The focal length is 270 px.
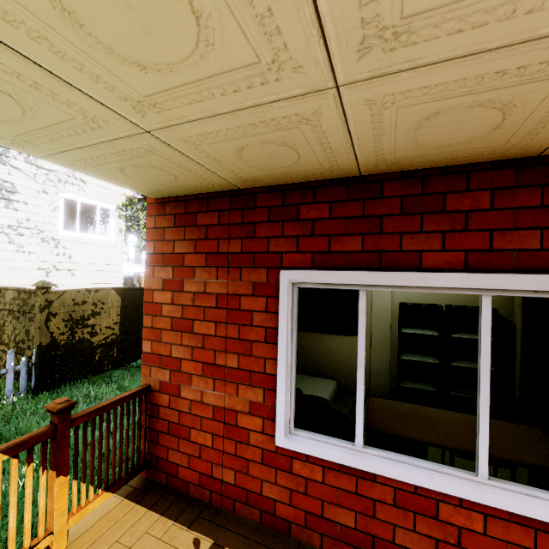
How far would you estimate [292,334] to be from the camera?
2.19m

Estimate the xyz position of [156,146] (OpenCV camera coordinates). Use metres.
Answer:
(-0.70, -0.76, 1.63)

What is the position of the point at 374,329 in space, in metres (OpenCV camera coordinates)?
(1.69, 0.94, 4.64)

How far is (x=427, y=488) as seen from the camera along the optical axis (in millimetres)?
1808

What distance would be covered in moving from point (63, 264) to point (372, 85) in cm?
1137

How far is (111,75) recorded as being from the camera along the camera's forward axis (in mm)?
1056

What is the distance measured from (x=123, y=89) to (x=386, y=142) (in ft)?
4.26

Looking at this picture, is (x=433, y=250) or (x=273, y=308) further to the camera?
(x=273, y=308)

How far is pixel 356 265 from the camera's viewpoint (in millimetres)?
2006

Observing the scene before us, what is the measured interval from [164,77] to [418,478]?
8.59 feet

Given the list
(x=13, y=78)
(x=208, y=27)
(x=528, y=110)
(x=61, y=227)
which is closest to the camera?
(x=208, y=27)

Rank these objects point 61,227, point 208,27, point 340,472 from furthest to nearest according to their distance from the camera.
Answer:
point 61,227, point 340,472, point 208,27

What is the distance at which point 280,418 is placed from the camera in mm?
2182

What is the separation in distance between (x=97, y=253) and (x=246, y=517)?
1092 centimetres

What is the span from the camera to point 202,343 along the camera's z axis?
2518mm

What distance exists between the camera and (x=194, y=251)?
2.57 m

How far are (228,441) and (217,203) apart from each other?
2098mm

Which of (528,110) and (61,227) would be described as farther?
(61,227)

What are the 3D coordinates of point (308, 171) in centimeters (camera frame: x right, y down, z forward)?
(24, -73, 196)

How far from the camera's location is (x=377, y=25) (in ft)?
2.67

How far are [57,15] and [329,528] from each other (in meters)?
3.12

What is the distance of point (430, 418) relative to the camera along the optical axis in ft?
8.19

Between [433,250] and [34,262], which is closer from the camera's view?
[433,250]
